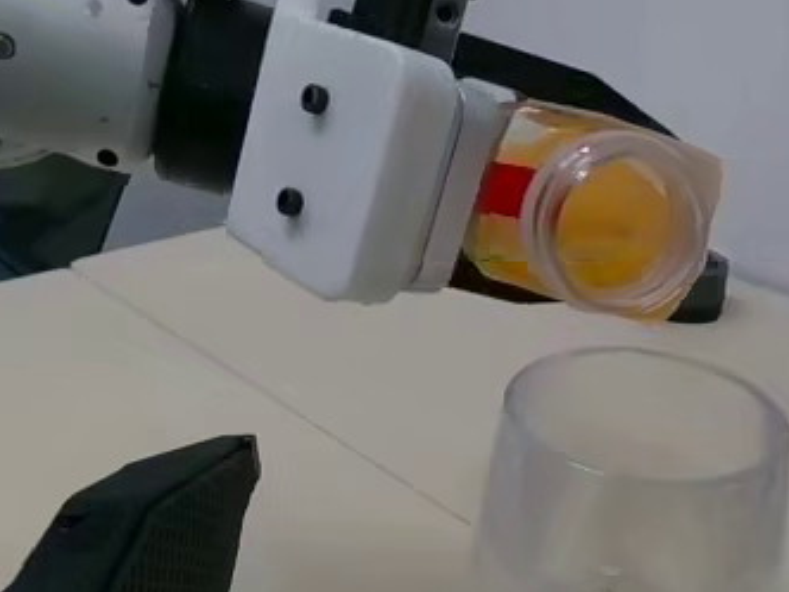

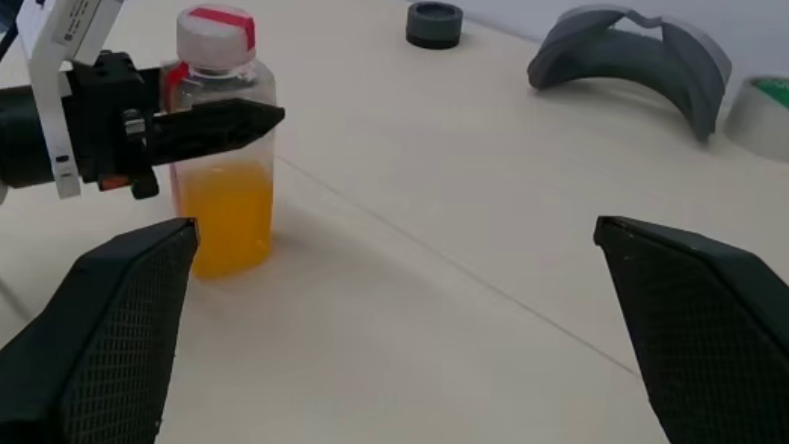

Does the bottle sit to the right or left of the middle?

Left

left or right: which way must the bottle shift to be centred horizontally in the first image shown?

Left

